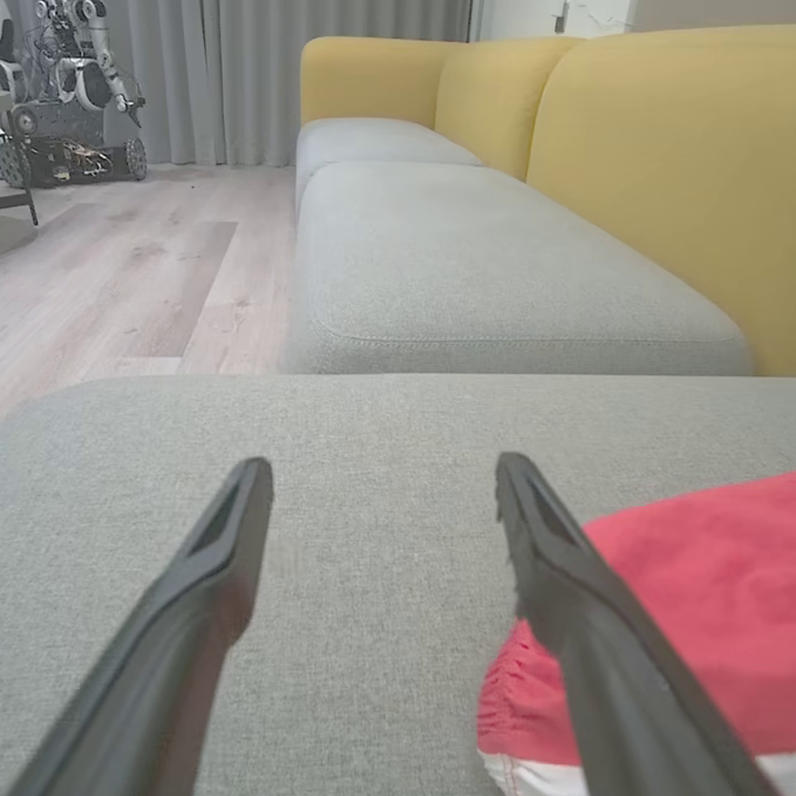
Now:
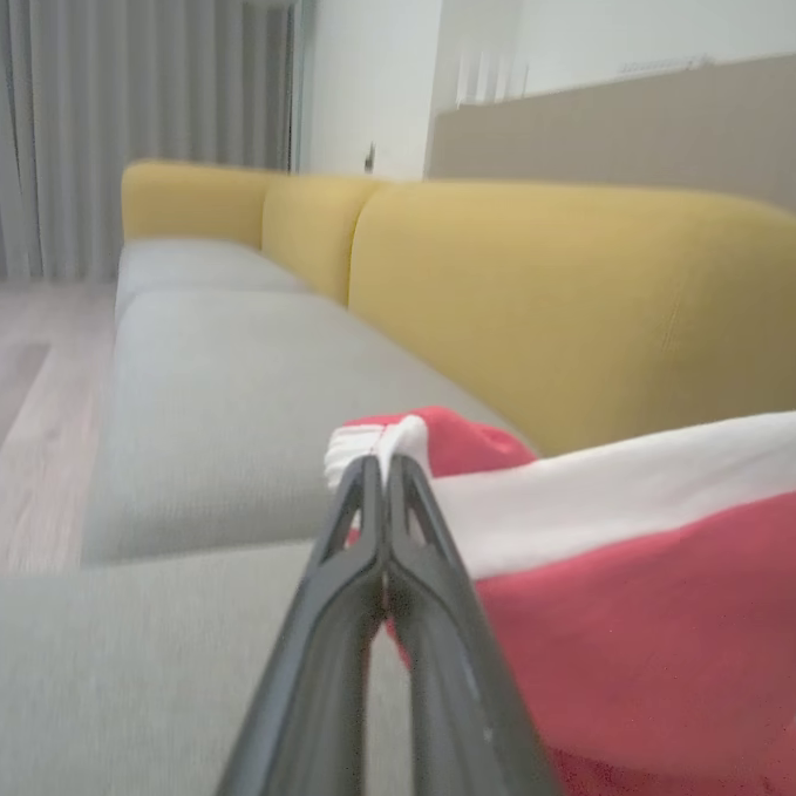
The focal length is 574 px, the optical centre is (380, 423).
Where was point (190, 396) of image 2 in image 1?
[378, 250]
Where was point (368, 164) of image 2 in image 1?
[560, 22]
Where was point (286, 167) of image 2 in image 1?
[465, 40]
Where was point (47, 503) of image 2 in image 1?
[240, 357]
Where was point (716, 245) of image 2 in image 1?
out of view
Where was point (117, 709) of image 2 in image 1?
[344, 458]
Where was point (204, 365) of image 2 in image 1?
[389, 225]
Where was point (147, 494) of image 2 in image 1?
[344, 327]
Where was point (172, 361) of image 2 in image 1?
[359, 222]
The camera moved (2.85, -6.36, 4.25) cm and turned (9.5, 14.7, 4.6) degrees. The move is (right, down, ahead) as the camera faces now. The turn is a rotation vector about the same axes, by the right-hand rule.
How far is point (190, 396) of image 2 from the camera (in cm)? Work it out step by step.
Match in image 1: (378, 250)
Lens distortion: small
Without the rotation = (378, 250) rotated by (-9.5, -14.7, -4.6) degrees = (220, 352)
Parallax in y = 352 - 396 = -44 px
Pixels from centre = 352 - 423 = -71 px
Depth = (focal length * move down - pixels from centre * move ahead) / parallax = (574 * (-6.36) - (-71) * 4.25) / (-44) = (-3650.64 - (-301.75)) / (-44) = -3348.89 / (-44) = 76.1 cm
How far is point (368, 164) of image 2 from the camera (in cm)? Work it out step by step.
Match in image 1: (560, 22)
Lens distortion: too large to triangulate
Depth by eye ~ 226.9 cm
